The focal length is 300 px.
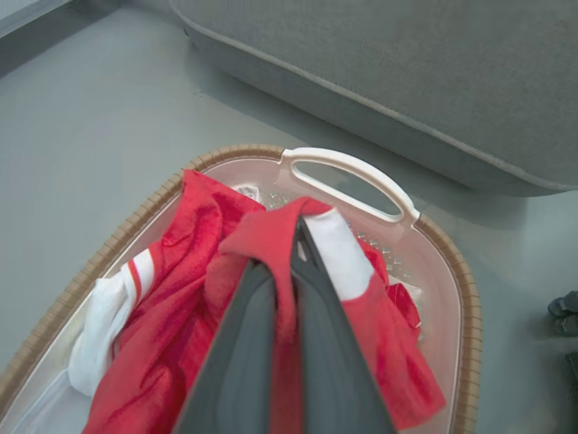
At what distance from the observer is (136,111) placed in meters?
0.394

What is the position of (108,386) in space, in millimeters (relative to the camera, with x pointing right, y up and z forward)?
(-87, -82, 138)

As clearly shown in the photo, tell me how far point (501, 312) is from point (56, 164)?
1.726 feet

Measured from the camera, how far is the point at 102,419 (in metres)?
0.129

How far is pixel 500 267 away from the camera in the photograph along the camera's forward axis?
1.118 feet

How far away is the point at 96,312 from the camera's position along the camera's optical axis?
152mm

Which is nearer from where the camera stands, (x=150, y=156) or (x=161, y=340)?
(x=161, y=340)

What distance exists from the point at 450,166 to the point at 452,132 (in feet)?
0.127

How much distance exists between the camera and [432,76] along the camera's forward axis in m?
0.255

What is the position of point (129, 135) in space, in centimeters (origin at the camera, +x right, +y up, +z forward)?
(-20.9, 10.8, 37.3)

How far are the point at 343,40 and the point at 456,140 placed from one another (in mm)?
144

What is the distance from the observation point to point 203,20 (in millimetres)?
312

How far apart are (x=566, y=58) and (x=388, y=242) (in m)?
0.186

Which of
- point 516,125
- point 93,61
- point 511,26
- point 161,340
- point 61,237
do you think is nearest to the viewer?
point 161,340

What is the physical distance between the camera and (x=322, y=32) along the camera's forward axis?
10.54 inches

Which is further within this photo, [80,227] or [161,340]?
[80,227]

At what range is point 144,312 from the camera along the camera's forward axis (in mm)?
159

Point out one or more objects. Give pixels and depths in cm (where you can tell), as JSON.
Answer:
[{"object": "basket", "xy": [439, 313]}, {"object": "clothing", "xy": [174, 313], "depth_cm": 15.8}, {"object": "seat", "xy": [433, 73], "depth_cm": 25.4}]
